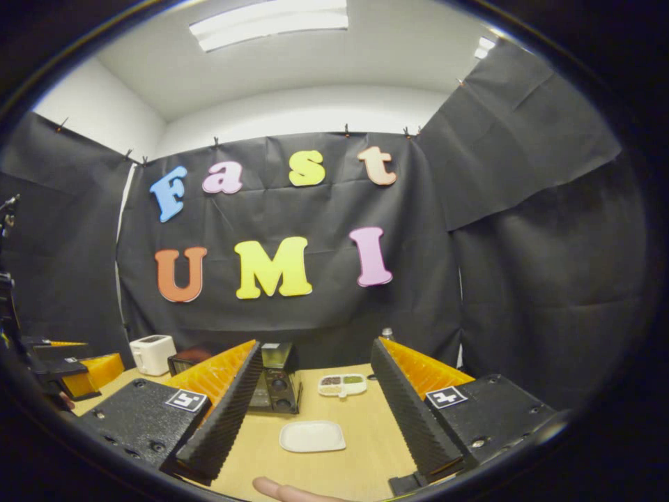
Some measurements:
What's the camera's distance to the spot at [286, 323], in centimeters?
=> 94.4
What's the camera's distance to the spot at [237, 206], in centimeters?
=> 104.6
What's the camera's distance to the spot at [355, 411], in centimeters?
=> 46.1
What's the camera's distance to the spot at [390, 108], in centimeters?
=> 150.4
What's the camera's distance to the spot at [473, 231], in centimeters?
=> 86.8
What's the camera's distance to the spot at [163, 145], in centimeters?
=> 135.9
